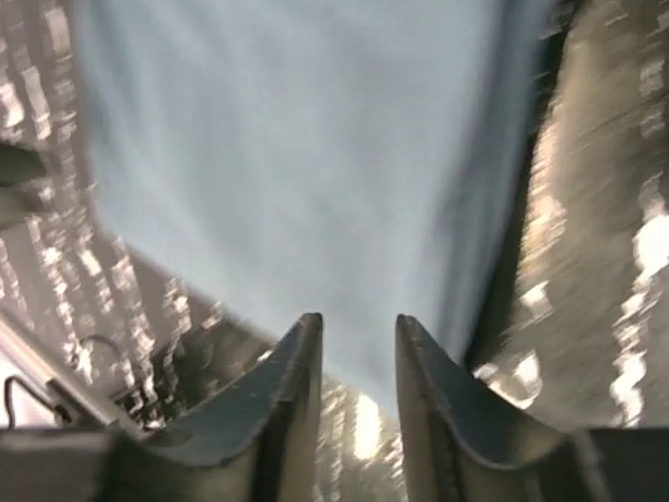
Q: What's the distance from my viewpoint to pixel (359, 303)?
(1) 236 mm (2) 121 mm
A: 1
Q: Need to know if pixel (347, 240) is further from the camera than pixel (86, 72).
(1) Yes (2) No
A: 2
Q: What's the camera's distance to the shirt at (299, 92)?
(1) 69 mm (2) 148 mm (3) 217 mm (4) 101 mm
A: 3
Q: Depth-wise, which is further back, pixel (575, 210) or pixel (108, 78)?
(1) pixel (575, 210) (2) pixel (108, 78)
A: 2
Q: Tell me how far into the scene pixel (494, 426) sits, measured from the camera.
(1) 27 mm (2) 77 mm (3) 45 mm
A: 2
Q: Camera distance of pixel (518, 125)?
(1) 190 mm (2) 464 mm (3) 297 mm (4) 121 mm
A: 1
